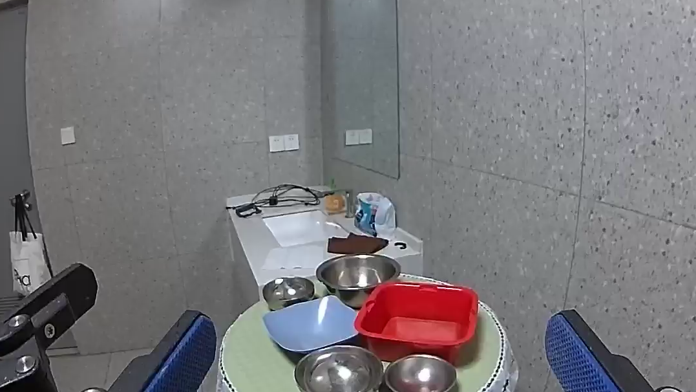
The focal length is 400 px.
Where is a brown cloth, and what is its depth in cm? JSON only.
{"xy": [352, 243], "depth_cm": 146.4}
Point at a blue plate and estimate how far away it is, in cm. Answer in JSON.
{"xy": [302, 328], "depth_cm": 77.6}
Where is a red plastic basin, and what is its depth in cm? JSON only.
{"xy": [402, 319], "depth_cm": 84.8}
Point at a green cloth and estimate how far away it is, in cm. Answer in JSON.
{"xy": [255, 366], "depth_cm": 66.9}
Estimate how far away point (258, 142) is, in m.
2.10
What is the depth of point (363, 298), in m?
0.87
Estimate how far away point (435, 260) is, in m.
1.34
